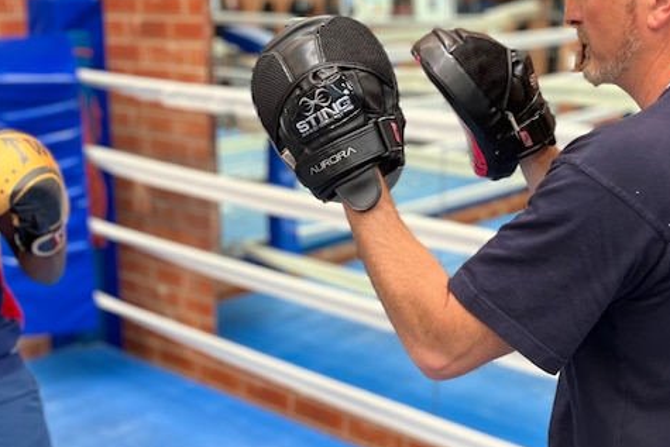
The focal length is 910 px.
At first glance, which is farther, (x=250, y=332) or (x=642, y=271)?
(x=250, y=332)

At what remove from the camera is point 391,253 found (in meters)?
1.05

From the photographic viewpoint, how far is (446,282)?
1.01m

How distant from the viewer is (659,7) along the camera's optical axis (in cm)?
100

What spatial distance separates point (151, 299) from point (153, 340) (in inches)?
6.4

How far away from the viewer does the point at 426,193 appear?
304 centimetres

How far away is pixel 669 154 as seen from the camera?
3.05 feet

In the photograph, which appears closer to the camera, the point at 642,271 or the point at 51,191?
the point at 642,271

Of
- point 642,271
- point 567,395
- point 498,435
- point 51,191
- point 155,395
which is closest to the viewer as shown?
point 642,271

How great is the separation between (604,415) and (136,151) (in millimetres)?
2756

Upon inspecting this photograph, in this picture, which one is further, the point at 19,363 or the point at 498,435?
the point at 498,435

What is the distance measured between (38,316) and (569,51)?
2.31 metres

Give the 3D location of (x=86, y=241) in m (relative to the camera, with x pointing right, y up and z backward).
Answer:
(-0.89, -0.07, -3.26)

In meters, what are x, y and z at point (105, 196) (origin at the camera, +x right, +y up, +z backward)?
(-0.88, 0.10, -3.48)

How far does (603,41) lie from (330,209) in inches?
55.8

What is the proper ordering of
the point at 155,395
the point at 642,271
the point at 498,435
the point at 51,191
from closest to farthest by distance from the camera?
the point at 642,271 < the point at 51,191 < the point at 498,435 < the point at 155,395

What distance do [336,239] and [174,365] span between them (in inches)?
31.8

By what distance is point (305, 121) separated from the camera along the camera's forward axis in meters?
1.10

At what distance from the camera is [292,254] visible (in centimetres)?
344

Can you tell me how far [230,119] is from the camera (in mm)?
3164

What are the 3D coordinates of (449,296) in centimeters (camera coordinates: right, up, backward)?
(12, -8, -98)

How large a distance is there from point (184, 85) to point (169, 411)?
1159 mm

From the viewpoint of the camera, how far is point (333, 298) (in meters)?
2.49
